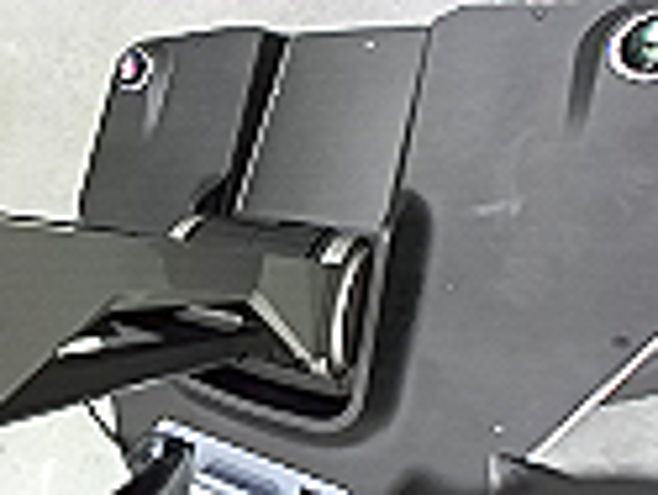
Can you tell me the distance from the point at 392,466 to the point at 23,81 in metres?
1.21

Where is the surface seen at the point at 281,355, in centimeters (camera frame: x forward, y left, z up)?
(35.4, 3.6, -8.1)

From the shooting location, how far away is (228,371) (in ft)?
1.62

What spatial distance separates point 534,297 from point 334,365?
16.6cm

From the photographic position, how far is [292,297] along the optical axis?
12.78 inches

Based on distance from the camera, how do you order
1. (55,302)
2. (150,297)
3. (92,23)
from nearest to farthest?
(55,302) → (150,297) → (92,23)

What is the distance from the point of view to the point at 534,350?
383 mm

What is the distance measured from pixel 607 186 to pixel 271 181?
317 mm

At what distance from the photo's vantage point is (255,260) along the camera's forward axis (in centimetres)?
28.6

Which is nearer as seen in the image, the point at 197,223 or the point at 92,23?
the point at 197,223

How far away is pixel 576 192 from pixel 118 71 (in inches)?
21.43

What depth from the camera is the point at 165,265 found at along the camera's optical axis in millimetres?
213

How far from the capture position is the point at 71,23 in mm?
1045

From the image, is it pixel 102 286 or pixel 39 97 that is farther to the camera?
pixel 39 97

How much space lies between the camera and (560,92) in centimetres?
41.4

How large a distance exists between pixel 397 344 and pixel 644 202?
21.4 centimetres

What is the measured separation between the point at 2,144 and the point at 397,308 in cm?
114.3

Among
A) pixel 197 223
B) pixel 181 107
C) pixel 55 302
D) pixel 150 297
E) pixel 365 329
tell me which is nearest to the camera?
pixel 55 302

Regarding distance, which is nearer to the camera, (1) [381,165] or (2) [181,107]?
(1) [381,165]

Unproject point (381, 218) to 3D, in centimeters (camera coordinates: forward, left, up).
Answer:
(46.9, -5.0, 2.8)

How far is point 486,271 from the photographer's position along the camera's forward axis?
0.40 metres

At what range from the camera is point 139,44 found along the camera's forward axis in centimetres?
59.6

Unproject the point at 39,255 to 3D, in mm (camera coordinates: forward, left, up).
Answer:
(165, 106, -3)
